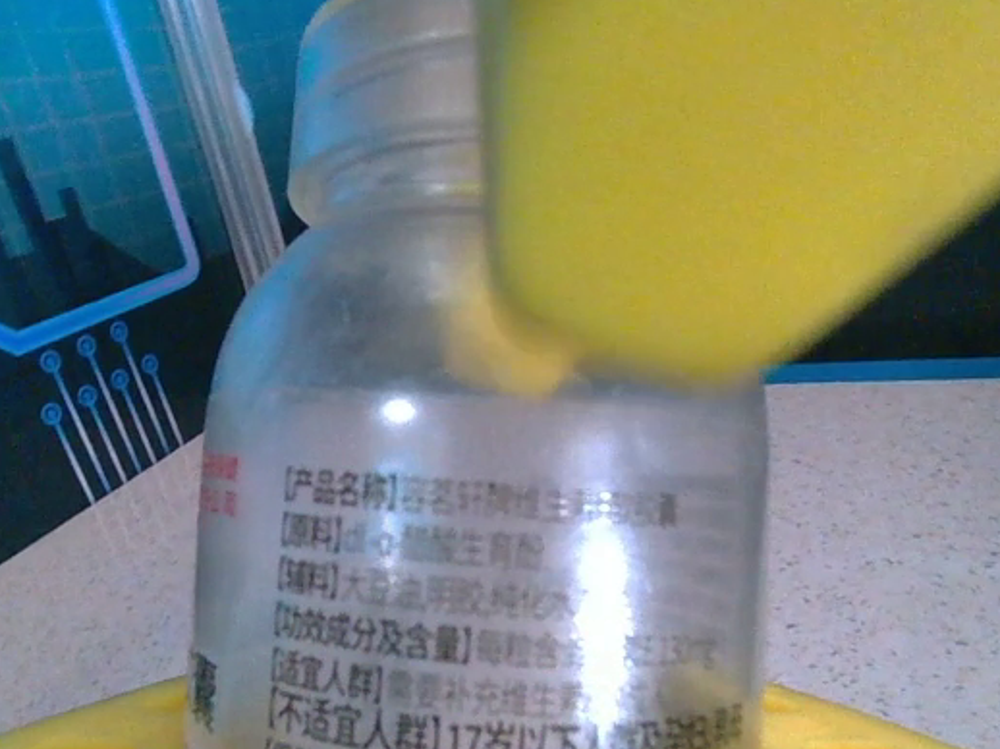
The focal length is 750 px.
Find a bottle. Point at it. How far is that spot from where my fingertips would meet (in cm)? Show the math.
Where the fingertips would meet: at (459, 709), depth ~ 9.3 cm
Bottle: at (477, 674), depth ~ 4.6 cm
Ahead = object depth - fingertip depth = 4.6 - 9.3 = -4.7 cm
Right of the fingertips ~ 0.0 cm
Down from the fingertips ~ -2.0 cm
Straight-line distance = sqrt(ahead**2 + right**2 + down**2) = sqrt((-4.7)**2 + 0.0**2 + (-2.0)**2) = 5.1 cm
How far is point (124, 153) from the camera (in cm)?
67.6
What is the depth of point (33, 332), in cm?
60.1
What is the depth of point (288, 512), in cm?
5.0
